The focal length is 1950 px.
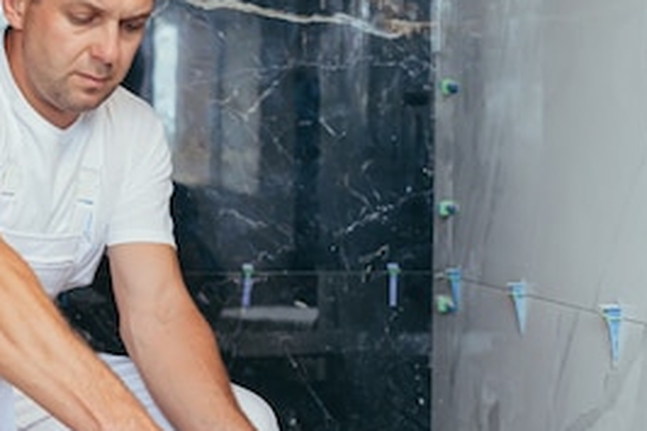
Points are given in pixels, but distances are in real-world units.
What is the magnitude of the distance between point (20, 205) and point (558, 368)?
850 millimetres

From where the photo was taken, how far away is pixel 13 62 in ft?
9.65

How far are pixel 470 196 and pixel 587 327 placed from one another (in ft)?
2.90

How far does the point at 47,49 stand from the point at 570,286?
2.71ft

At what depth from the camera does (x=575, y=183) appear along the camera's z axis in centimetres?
261

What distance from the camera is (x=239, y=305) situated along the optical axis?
3711 mm

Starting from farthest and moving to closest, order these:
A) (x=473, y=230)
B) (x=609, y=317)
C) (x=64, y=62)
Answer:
(x=473, y=230)
(x=64, y=62)
(x=609, y=317)

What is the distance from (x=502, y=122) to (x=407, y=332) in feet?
2.45

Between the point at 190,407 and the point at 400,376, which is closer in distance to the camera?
the point at 190,407

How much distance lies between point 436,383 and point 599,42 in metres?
1.34

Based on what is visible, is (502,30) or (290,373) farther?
(290,373)

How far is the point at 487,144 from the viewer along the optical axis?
10.7ft

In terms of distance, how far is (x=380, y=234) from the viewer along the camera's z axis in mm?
3742

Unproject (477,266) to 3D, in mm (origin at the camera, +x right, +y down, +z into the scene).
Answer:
(258, 86, 3301)

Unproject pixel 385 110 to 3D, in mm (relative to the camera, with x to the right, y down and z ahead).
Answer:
(116, -197, 3734)

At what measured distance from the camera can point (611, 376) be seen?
2.41 metres

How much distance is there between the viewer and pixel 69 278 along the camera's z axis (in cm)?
310

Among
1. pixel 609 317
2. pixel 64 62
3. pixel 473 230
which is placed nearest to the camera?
pixel 609 317

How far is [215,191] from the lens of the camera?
3.69 m

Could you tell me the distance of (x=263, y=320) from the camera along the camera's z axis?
373 centimetres

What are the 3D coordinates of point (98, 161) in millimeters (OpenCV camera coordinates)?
(-351, -84, 3035)

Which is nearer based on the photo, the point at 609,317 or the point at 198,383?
the point at 609,317

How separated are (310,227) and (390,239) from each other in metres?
0.16
